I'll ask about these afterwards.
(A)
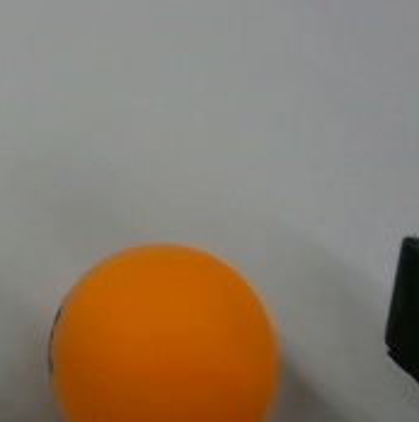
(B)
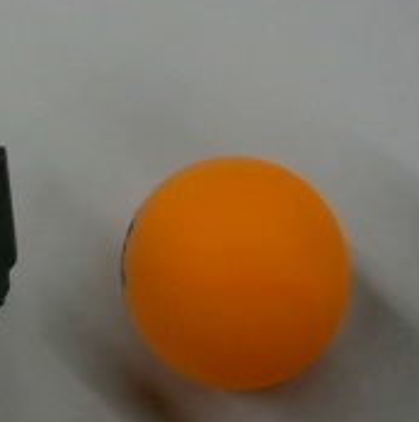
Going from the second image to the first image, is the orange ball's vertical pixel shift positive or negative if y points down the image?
positive
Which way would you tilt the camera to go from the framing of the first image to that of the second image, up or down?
down
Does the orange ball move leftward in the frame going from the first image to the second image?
no
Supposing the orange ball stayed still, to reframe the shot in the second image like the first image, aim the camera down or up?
up
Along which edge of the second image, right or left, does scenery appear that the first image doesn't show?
left
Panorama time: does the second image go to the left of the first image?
yes
